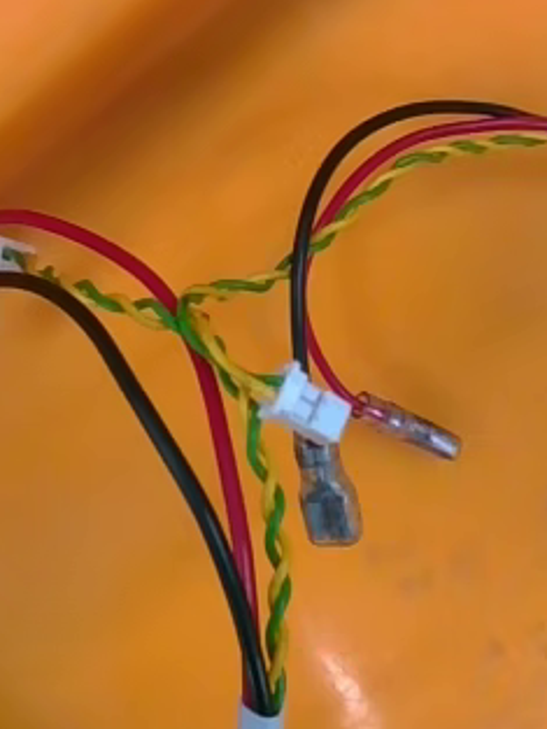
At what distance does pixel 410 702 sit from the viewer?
197 millimetres

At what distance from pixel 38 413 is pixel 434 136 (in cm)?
8.5

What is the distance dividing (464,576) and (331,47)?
10.5 centimetres

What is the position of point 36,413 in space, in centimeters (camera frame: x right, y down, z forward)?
(-4.4, 0.9, 16.9)

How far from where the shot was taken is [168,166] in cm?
15.4

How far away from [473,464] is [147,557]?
6.6 centimetres

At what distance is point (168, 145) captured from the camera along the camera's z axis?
15.3 cm

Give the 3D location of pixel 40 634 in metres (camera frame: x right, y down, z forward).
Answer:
(-0.048, 0.055, 0.186)

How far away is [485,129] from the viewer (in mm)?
153

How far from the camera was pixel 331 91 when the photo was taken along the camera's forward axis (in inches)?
5.94

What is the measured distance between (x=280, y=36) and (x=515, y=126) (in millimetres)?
41

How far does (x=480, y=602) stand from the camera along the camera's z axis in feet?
0.62

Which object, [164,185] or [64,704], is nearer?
[164,185]

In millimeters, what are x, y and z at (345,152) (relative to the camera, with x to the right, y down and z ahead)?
(12, -35, 154)

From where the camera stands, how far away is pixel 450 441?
173mm

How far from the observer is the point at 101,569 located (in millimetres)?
181

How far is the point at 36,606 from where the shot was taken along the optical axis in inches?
7.25

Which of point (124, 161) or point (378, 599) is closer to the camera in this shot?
point (124, 161)

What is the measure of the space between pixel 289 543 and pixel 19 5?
118 mm

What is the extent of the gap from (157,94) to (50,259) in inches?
1.31
